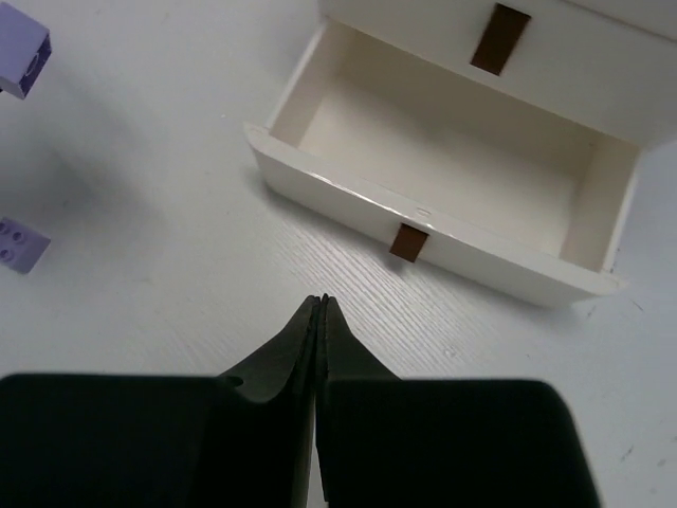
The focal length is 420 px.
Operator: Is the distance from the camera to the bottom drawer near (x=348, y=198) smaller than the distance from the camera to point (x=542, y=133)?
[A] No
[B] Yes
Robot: B
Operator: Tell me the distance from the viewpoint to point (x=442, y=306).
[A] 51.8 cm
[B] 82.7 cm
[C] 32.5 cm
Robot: C
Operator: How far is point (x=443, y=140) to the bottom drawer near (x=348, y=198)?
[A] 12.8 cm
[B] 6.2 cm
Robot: A
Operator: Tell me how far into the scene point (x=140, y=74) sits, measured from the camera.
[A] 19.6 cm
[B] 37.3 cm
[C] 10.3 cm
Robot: B
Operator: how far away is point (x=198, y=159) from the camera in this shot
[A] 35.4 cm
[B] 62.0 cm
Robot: A
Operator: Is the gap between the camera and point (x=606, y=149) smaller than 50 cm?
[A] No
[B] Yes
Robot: B
